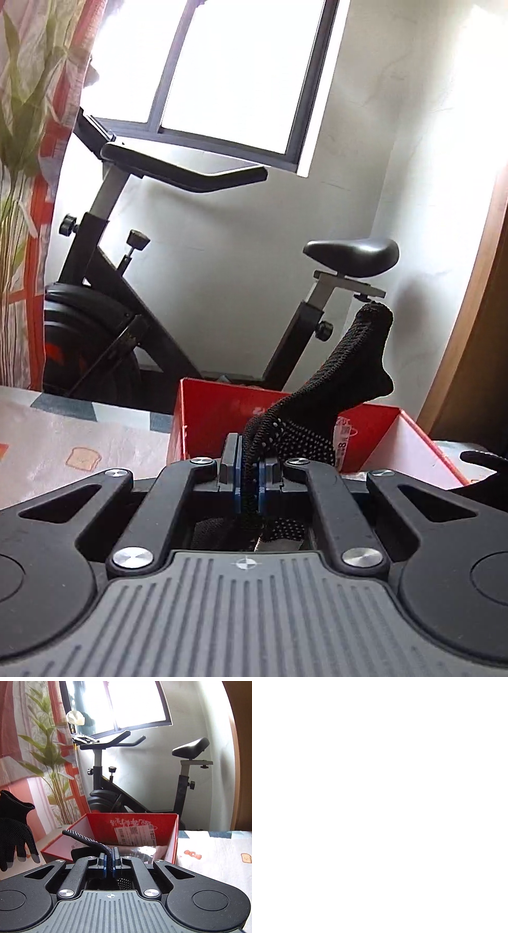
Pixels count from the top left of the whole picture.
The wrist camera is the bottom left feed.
Q: dist the red box @ (131, 814) to the spot at (106, 695)?
A: Approx. 1290 mm
Q: Quick one: depth of the red box @ (131, 814)?
A: Approx. 426 mm
Q: For this image, determine the depth of the spot at (145, 718).
A: Approx. 1110 mm
Q: How far off is the spot at (129, 756) from whoever took this picture?
A: Approx. 1150 mm
Q: Check whether the distance from the camera to the spot at (106, 695) exceeds 900 mm.
A: Yes
Q: Let me know the depth of the spot at (74, 726).
A: Approx. 1266 mm
